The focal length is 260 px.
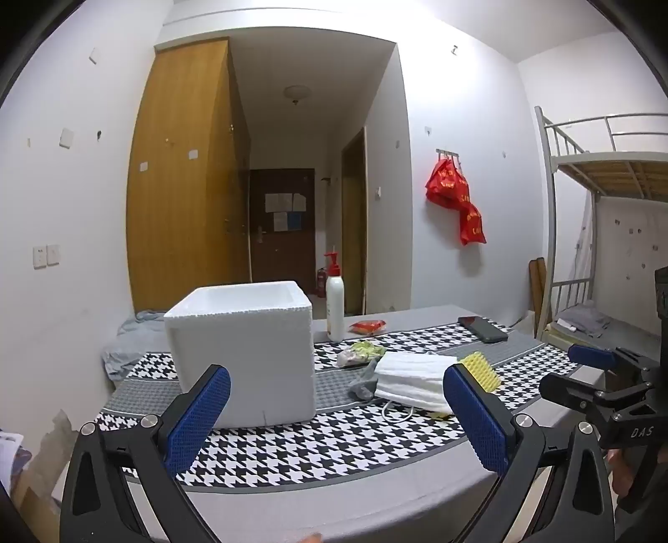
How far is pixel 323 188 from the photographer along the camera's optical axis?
12.913 ft

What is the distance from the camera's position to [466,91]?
4.680 feet

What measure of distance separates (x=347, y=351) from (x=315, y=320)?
26.6 cm

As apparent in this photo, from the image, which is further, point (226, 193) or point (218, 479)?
point (226, 193)

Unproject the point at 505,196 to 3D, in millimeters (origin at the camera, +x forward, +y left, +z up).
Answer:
(1690, -1408, 775)

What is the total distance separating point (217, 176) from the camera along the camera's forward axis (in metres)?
1.569

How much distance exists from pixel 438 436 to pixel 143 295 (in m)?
1.752

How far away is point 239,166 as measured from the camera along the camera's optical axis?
2.569 meters

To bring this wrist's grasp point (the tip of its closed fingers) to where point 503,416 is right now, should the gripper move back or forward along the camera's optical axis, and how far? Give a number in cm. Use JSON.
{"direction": "back", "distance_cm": 6.4}

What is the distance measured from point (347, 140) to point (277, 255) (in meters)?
2.102

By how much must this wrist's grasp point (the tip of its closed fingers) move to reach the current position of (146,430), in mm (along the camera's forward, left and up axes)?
(-74, 60, -10)

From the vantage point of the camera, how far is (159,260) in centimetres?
132.1

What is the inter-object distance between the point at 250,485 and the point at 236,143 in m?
2.880

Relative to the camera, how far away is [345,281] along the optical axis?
319.3cm

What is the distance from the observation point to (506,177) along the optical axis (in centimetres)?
166.1

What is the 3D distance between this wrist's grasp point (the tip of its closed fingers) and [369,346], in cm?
37.0

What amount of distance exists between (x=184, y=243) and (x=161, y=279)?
28.1cm

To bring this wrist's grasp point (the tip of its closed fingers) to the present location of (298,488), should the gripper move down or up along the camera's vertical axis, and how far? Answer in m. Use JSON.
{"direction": "down", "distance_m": 0.168}

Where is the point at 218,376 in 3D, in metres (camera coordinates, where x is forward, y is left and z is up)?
(0.096, 0.050, -0.037)

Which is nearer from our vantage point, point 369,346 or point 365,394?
point 365,394

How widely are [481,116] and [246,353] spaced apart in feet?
7.668

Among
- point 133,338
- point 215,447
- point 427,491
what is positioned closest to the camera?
point 427,491

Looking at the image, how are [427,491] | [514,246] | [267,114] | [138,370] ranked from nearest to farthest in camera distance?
[427,491] < [138,370] < [514,246] < [267,114]

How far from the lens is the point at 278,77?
1805 millimetres

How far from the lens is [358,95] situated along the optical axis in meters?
2.180

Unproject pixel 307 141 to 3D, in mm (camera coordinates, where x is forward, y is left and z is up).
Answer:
(3707, 478, 2452)

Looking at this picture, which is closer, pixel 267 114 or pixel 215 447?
pixel 215 447
